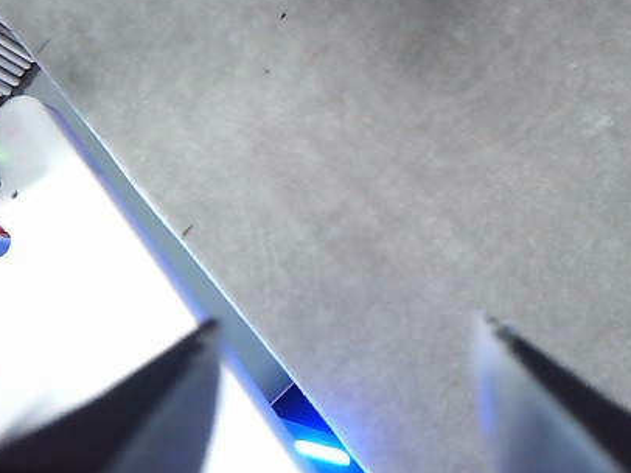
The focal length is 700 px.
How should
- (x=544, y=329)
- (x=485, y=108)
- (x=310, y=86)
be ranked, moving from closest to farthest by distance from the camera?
(x=544, y=329) < (x=485, y=108) < (x=310, y=86)

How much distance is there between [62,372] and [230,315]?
0.402 ft

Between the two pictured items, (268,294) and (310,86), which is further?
(310,86)

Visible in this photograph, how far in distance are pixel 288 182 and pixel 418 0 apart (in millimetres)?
140

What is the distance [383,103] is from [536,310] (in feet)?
0.507

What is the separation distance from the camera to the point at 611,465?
8.2 centimetres

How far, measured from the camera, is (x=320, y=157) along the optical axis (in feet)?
1.406

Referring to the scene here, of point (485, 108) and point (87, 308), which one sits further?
point (87, 308)

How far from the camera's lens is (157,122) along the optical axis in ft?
1.605

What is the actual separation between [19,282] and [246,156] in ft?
0.611

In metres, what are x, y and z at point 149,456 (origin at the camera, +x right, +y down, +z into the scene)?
(-0.021, 0.028, 0.094)

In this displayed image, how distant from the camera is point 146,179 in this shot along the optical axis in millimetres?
478

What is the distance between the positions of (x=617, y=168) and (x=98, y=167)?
345mm

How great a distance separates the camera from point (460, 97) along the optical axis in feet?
1.312

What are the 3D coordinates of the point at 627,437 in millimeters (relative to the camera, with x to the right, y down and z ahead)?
(40, 26, 88)

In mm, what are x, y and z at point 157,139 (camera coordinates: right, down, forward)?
(-108, -67, 485)

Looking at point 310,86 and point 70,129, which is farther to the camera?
point 70,129

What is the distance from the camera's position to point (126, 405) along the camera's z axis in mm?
96

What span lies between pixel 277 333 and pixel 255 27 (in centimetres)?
21.2

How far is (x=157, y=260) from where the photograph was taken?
460mm

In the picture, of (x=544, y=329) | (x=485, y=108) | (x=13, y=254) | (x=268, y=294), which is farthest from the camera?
(x=13, y=254)

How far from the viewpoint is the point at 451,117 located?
1.309 feet

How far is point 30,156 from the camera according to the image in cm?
53.4
